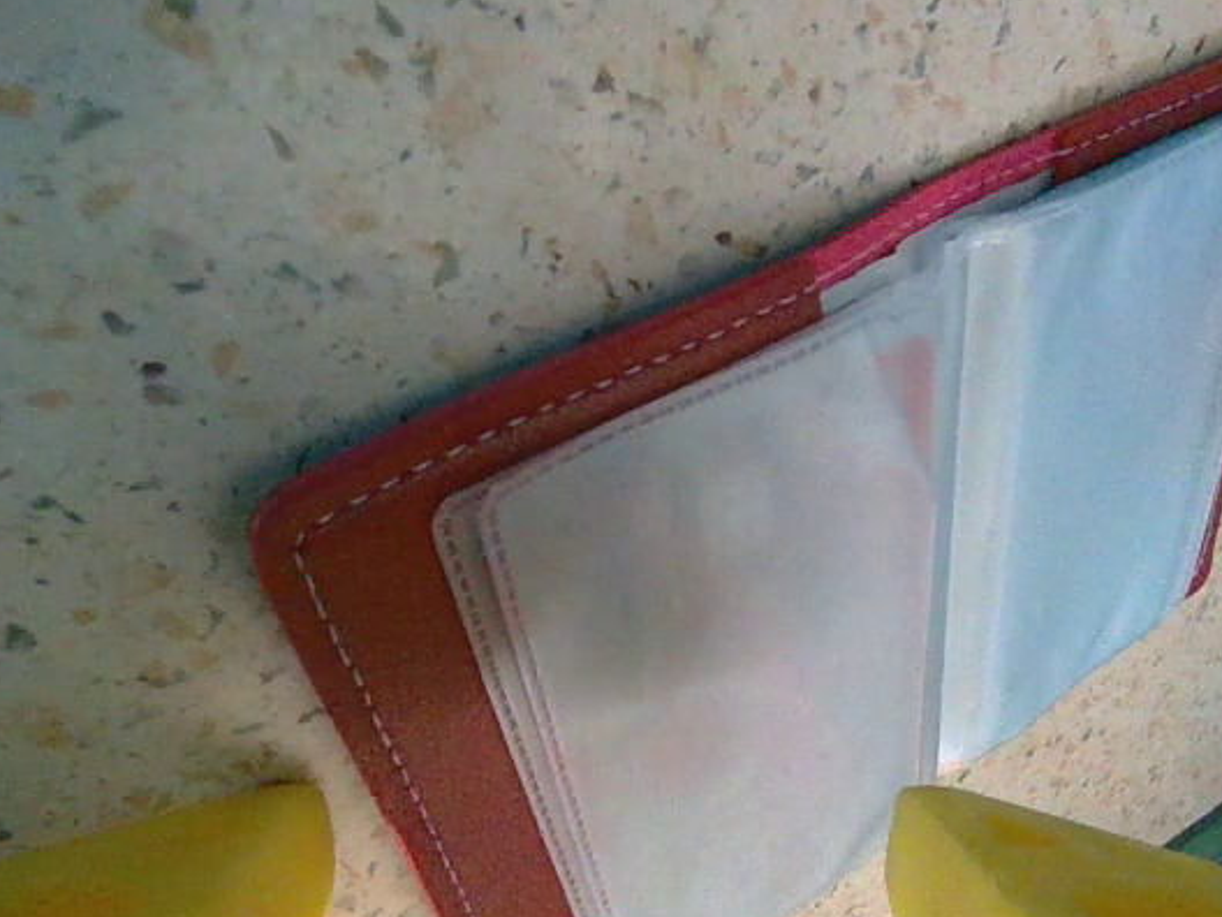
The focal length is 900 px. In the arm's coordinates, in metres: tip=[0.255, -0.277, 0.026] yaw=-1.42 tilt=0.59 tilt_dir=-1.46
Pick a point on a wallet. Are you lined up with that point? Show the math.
Wallet: at (642, 617)
Spot straight below the gripper: (568, 786)
Offset right in the image ~ 0.008 m
Offset up in the image ~ 0.020 m
Image right, in the arm's axes = (cos(yaw), sin(yaw)) = (cos(-1.42), sin(-1.42)) = (0.150, -0.989)
Image up, in the arm's axes = (-sin(yaw), cos(yaw)) = (0.989, 0.150)
Move = offset right * image right + offset up * image up = 0.008 * (0.150, -0.989) + 0.020 * (0.989, 0.150) = (0.021, -0.005) m
New position = tip + move = (0.255, -0.277) + (0.021, -0.005) = (0.276, -0.282) m
Distance to move = sqrt(0.021**2 + (-0.005)**2) = 0.022 m
Lined up (within 0.02 m)? 0.022 >= 0.02, so no
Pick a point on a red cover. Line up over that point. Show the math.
Red cover: at (352, 580)
Spot straight below the gripper: (568, 786)
Offset right in the image ~ -0.019 m
Offset up in the image ~ 0.032 m
Image right, in the arm's axes = (cos(yaw), sin(yaw)) = (cos(-1.42), sin(-1.42)) = (0.150, -0.989)
Image up, in the arm's axes = (-sin(yaw), cos(yaw)) = (0.989, 0.150)
Move = offset right * image right + offset up * image up = -0.019 * (0.150, -0.989) + 0.032 * (0.989, 0.150) = (0.029, 0.024) m
New position = tip + move = (0.255, -0.277) + (0.029, 0.024) = (0.284, -0.253) m
Distance to move = sqrt(0.029**2 + 0.024**2) = 0.038 m
Lined up before moving (within 0.02 m)? 0.038 >= 0.02, so no
